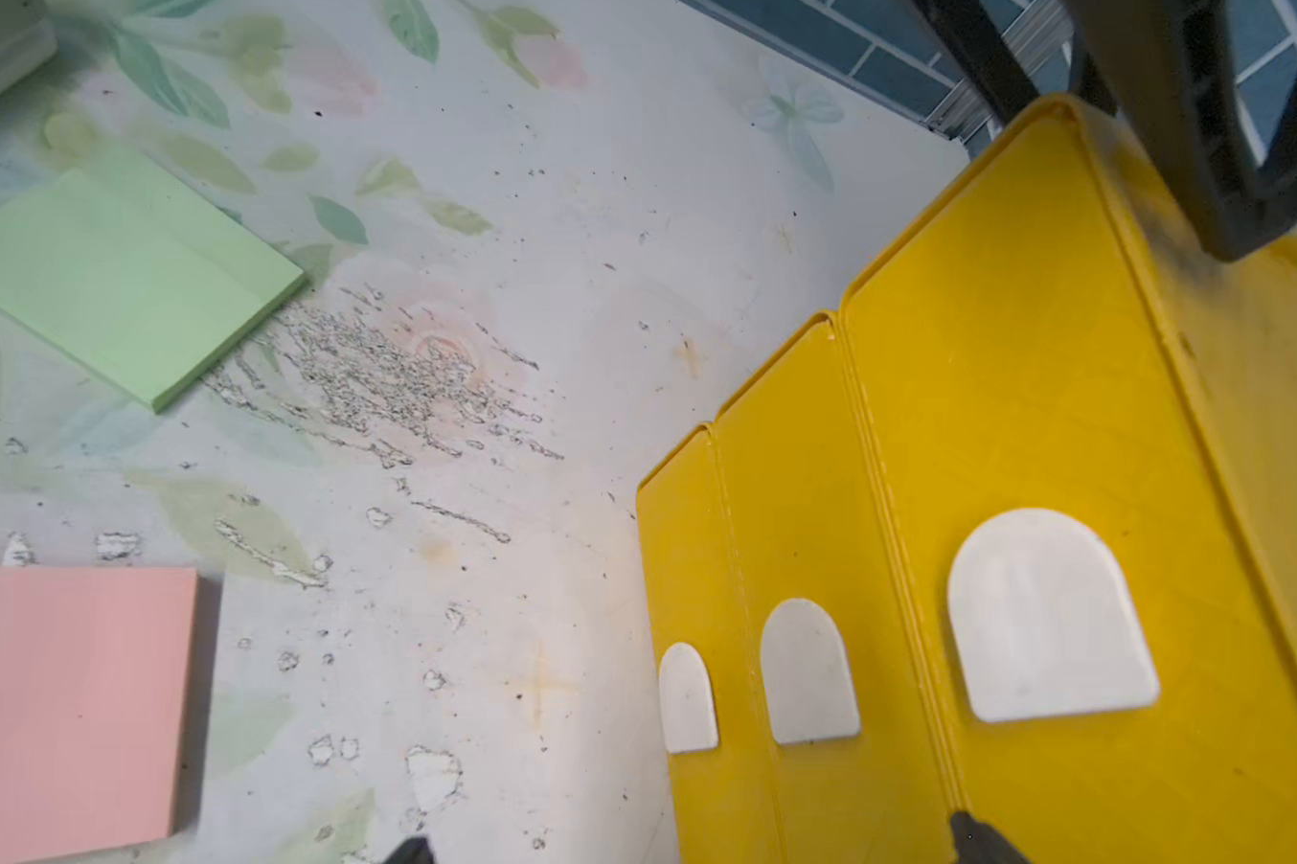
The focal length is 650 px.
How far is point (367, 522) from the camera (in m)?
0.26
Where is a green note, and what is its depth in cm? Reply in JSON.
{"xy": [107, 260], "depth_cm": 23.5}
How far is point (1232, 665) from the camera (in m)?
0.11
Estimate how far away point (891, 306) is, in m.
0.17
